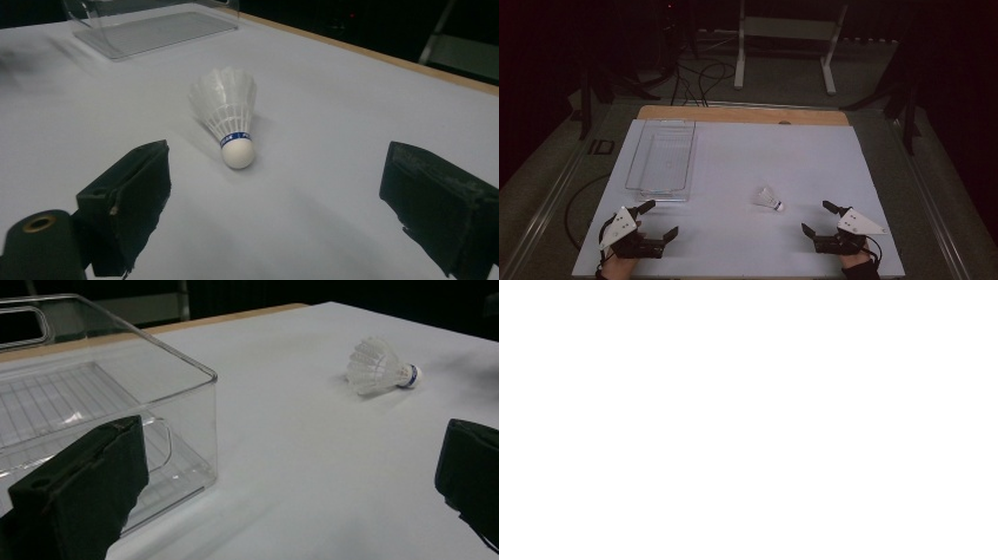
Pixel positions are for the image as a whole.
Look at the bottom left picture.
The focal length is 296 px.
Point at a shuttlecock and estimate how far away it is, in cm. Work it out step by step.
Position in the image: (380, 367)
Edges: (362, 395), (395, 354)
Size in pixels = sqrt((395 - 362)**2 + (395 - 354)**2) = 53 px
Actual size ~ 5.4 cm
Distance = focal length * actual size / size in pixels = 296 * 5.4 / 53 = 30.2 cm
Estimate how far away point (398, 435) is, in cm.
26.3
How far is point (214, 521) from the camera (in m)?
0.178
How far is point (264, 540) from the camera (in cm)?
16.9
